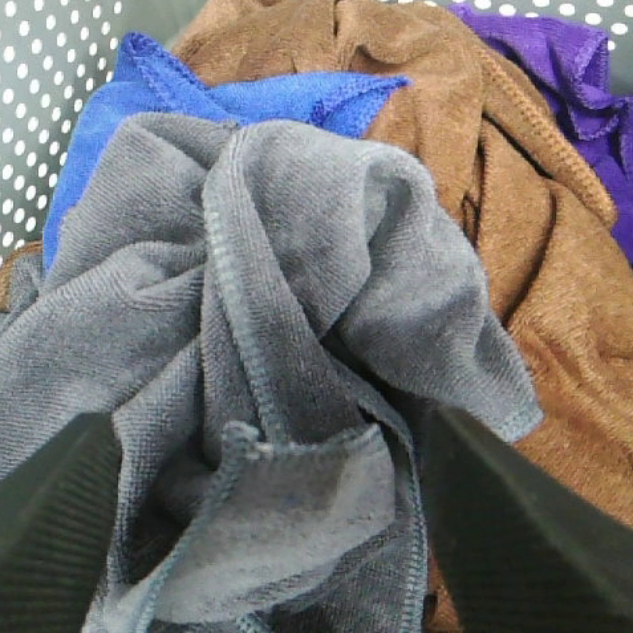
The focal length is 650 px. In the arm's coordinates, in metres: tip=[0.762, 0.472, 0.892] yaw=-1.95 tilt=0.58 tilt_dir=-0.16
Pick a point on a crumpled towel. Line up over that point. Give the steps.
Crumpled towel: at (283, 262)
Where the gripper would land: (266, 457)
Error right in the picture ≈ -0.003 m
Error up in the picture ≈ 0.051 m
Picture right, in the arm's axes = (cos(yaw), sin(yaw)) = (cos(-1.95), sin(-1.95)) = (-0.370, -0.929)
Picture up, in the arm's axes = (-sin(yaw), cos(yaw)) = (0.929, -0.370)
Move = error right × picture right + error up × picture up = -0.003 × (-0.370, -0.929) + 0.051 × (0.929, -0.370) = (0.048, -0.016) m
New position = tip + move = (0.762, 0.472) + (0.048, -0.016) = (0.810, 0.456) m
Distance to move = √(0.048² + (-0.016)²) = 0.051 m
Lined up before moving (within 0.02 m)? 0.051 ≥ 0.02, so no
